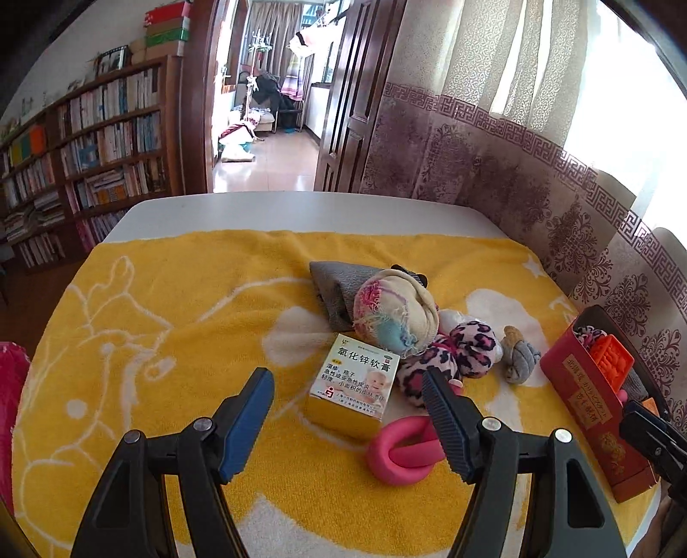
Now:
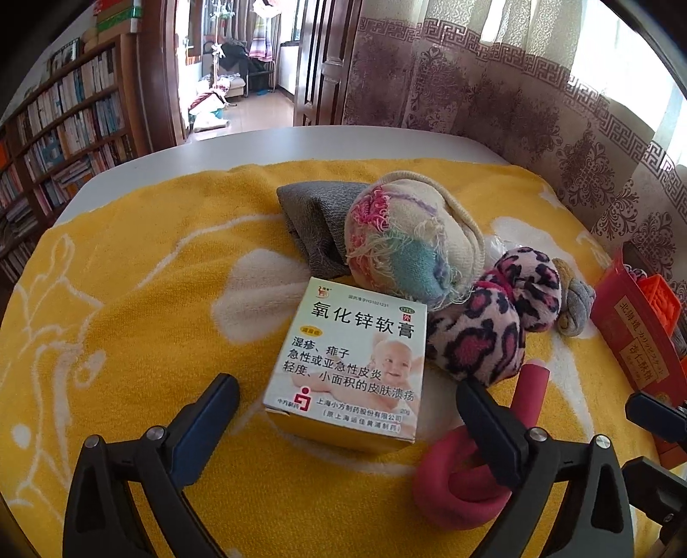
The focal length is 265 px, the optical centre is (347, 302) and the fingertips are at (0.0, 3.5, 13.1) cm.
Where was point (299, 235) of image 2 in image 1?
[323, 300]
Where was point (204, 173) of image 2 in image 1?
[248, 231]
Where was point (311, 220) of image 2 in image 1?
[333, 293]
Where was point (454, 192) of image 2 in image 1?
[440, 269]
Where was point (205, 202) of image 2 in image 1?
[251, 259]
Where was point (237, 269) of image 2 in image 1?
[281, 318]
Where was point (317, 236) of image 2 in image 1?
[336, 304]
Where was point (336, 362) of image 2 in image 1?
[347, 378]
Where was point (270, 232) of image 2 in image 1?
[302, 293]
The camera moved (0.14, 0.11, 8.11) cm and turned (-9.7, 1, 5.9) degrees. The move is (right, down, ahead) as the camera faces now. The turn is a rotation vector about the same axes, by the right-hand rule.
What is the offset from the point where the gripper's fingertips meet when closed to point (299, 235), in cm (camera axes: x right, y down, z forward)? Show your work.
In image 1: (323, 300)
Lens distortion: too large to triangulate
Depth by eye ≈ 15.6 cm
Right of the camera ≈ -2.9 cm
Down from the camera ≈ -4.1 cm
From the fingertips = (right, down, depth) − fingertips = (-2.9, -4.1, 15.6) − (0.0, 3.5, 13.1) = (-2.9, -7.6, 2.5) cm
Would closing now pinch that exact spot? no
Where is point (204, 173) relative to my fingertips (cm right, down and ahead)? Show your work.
In image 1: (248, 231)
Lens distortion: too large to triangulate
Depth by eye ≈ 21.6 cm
Right of the camera ≈ -14.5 cm
Down from the camera ≈ -13.1 cm
From the fingertips = (right, down, depth) − fingertips = (-14.5, -13.1, 21.6) − (0.0, 3.5, 13.1) = (-14.5, -16.6, 8.5) cm
Would closing now pinch that exact spot? no
